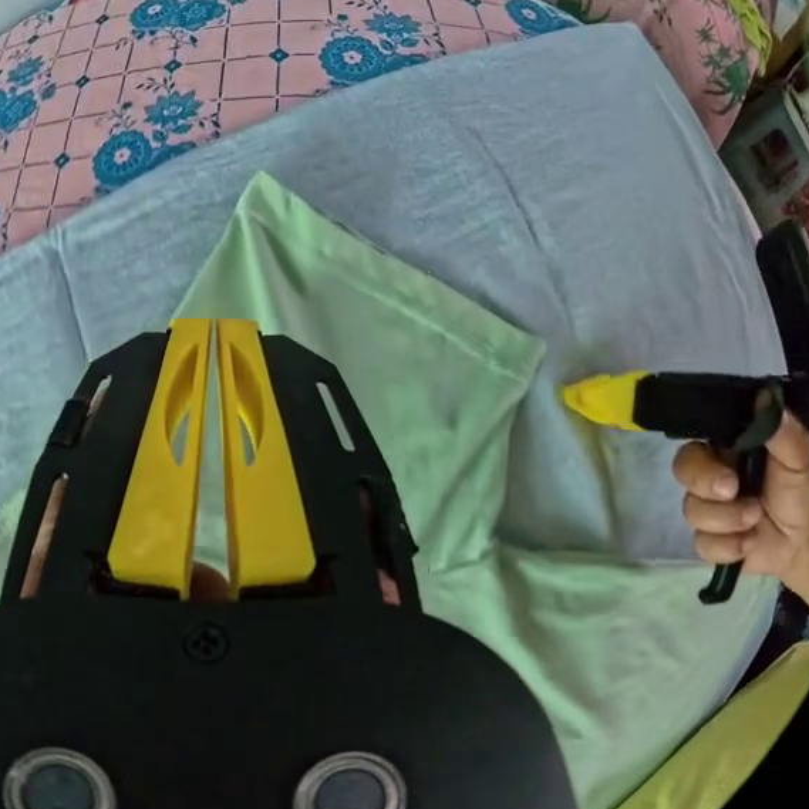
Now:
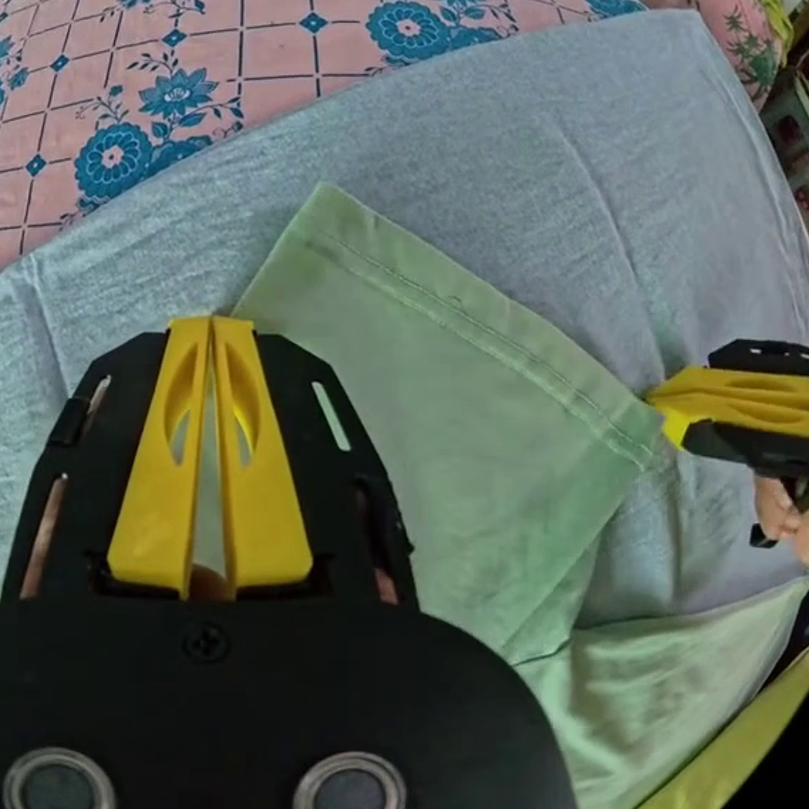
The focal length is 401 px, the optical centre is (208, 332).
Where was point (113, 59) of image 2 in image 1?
[124, 80]
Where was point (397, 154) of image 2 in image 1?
[331, 153]
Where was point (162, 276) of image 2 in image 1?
[156, 241]
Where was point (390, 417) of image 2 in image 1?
[319, 340]
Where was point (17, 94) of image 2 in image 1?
[47, 104]
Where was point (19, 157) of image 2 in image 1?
[48, 153]
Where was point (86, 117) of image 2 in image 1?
[102, 125]
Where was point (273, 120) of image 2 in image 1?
[242, 129]
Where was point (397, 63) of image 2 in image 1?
[339, 85]
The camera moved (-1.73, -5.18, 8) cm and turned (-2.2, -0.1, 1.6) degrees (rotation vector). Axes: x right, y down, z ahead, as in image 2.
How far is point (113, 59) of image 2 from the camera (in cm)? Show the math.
Same point in image 1: (124, 80)
Lens distortion: too large to triangulate
Estimated depth: about 27.7 cm
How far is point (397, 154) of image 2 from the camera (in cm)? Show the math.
Same point in image 1: (331, 153)
Lens distortion: too large to triangulate
Estimated depth: about 20.9 cm
